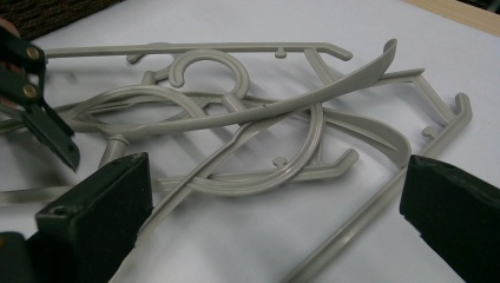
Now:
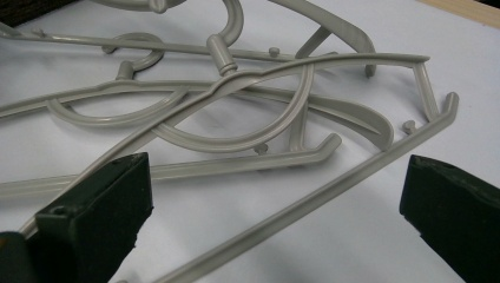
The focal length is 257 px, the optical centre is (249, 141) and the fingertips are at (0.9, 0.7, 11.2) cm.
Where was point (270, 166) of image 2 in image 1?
[289, 180]
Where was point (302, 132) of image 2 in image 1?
[320, 146]
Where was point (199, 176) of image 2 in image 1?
[221, 189]
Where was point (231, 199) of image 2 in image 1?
[252, 213]
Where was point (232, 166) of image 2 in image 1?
[253, 180]
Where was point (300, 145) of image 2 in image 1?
[318, 160]
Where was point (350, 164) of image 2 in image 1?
[370, 180]
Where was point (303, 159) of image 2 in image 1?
[321, 174]
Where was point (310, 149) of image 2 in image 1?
[328, 164]
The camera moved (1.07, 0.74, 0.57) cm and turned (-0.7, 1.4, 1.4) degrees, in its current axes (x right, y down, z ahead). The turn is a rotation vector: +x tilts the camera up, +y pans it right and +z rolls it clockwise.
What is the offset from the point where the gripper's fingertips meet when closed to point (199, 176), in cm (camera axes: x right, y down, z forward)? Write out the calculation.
Same point in image 1: (221, 189)
Lens distortion: small
With the camera's turn undone = (221, 189) rotated by (0.7, -1.4, -1.4) degrees = (216, 187)
Disparity in x = 216 − 199 = 17 px
Pixels from centre = 216 − 249 = -33 px
Depth = (focal length × move right − pixels from centre × move ahead) / disparity = (257 × 1.07 − (-33) × 0.57) / 17 = (274.99 − (-18.81)) / 17 = 293.8 / 17 = 17.3 cm
Right of the camera = (x − centre x) × depth / focal length = (199 − 249) × 17.3 / 257 = -3.4 cm
Down from the camera = (y − centre y) × depth / focal length = (176 − 141) × 17.3 / 257 = 2.4 cm
From the fingertips = (right, down, depth) − fingertips = (-3.4, 2.4, 17.3) − (0.9, 0.7, 11.2) = (-4.3, 1.7, 6.1) cm
Between the fingers? no
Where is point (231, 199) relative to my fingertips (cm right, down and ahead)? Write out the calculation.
Same point in image 1: (252, 213)
Lens distortion: small
With the camera's turn undone = (252, 213) rotated by (0.7, -1.4, -1.4) degrees = (247, 210)
Disparity in x = 247 − 231 = 16 px
Pixels from centre = 247 − 249 = -2 px
Depth = (focal length × move right − pixels from centre × move ahead) / disparity = (257 × 1.07 − (-2) × 0.57) / 16 = (274.99 − (-1.14)) / 16 = 276.13 / 16 = 17.3 cm
Right of the camera = (x − centre x) × depth / focal length = (231 − 249) × 17.3 / 257 = -1.2 cm
Down from the camera = (y − centre y) × depth / focal length = (199 − 141) × 17.3 / 257 = 3.9 cm
From the fingertips = (right, down, depth) − fingertips = (-1.2, 3.9, 17.3) − (0.9, 0.7, 11.2) = (-2.1, 3.2, 6.1) cm
Between the fingers? no
